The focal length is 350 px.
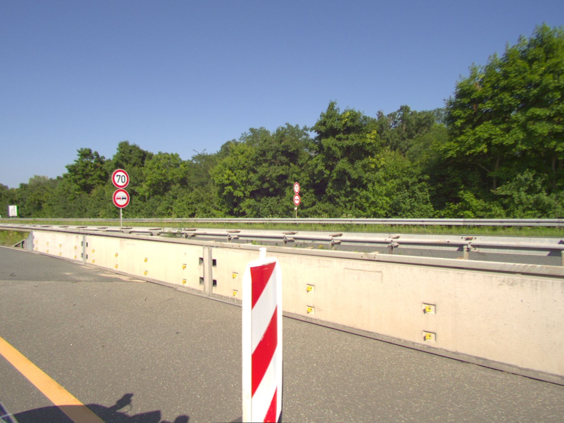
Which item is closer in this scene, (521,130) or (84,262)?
(84,262)

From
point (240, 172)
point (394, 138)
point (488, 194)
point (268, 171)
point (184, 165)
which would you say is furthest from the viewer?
point (394, 138)

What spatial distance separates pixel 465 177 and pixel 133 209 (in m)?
33.9

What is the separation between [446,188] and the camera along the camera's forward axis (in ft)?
74.4

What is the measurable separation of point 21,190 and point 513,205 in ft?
265

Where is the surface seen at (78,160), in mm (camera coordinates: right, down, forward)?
(-31244, -7622, 51707)

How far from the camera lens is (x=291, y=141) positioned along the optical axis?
95.8 ft

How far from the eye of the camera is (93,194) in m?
49.2

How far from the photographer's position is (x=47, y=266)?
9610 millimetres

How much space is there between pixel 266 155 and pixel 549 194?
1826 cm

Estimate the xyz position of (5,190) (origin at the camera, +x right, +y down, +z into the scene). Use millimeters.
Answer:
(-62520, -4625, 74974)

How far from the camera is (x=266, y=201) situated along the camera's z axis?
96.0ft

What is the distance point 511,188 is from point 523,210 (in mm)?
1452

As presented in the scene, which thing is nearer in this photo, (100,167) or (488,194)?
(488,194)

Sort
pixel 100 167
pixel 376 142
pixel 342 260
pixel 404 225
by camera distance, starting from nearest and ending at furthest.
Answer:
pixel 342 260 < pixel 404 225 < pixel 376 142 < pixel 100 167

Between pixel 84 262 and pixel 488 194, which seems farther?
pixel 488 194

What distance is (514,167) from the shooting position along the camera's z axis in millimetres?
18493

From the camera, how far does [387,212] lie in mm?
23160

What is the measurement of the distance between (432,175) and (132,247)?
65.2 ft

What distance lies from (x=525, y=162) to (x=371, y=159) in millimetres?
8202

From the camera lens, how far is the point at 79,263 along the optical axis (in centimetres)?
1012

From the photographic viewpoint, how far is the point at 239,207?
3257 cm

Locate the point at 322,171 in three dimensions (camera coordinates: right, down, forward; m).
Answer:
(2.83, -2.77, 25.15)
